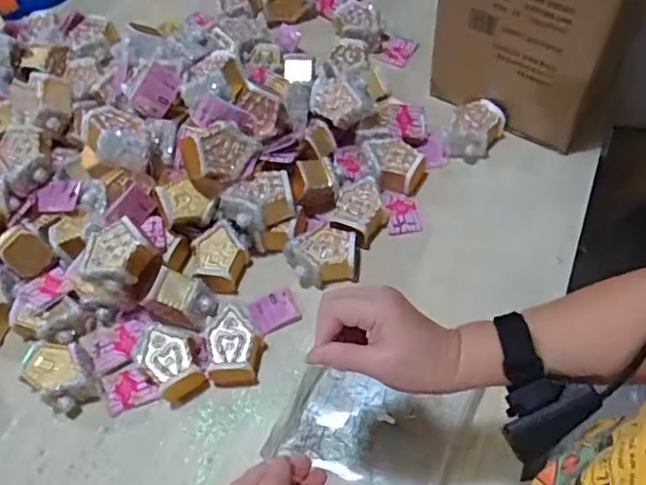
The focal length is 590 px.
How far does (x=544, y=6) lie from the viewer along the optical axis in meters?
0.671

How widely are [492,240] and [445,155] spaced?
5.39 inches

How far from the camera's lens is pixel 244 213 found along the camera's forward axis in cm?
70.2

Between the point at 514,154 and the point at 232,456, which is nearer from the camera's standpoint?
the point at 232,456

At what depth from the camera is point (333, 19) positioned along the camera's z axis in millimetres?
993

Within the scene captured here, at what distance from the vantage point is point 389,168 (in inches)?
30.51

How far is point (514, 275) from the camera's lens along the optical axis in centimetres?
73.6

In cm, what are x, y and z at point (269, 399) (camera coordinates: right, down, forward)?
(-6.0, 17.5, 66.1)

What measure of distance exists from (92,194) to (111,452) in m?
0.295

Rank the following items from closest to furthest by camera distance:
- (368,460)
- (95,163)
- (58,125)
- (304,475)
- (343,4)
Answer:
(304,475)
(368,460)
(95,163)
(58,125)
(343,4)

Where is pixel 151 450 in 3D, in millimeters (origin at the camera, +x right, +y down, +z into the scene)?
(-187, 227, 646)

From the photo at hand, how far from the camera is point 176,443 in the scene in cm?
64.8

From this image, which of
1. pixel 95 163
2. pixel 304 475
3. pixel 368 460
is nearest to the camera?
pixel 304 475

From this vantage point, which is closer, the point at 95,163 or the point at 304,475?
the point at 304,475

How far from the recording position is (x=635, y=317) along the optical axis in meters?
0.427

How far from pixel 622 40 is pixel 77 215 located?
0.909 metres

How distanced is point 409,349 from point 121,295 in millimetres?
391

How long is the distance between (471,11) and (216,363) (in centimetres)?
52.1

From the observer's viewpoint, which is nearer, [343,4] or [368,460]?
[368,460]

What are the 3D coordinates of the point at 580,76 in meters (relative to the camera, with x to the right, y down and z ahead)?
(0.315, -0.203, 0.728)

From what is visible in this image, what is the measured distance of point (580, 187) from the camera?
0.799 meters

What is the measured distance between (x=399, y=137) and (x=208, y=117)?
25.4 cm

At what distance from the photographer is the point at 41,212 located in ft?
2.494
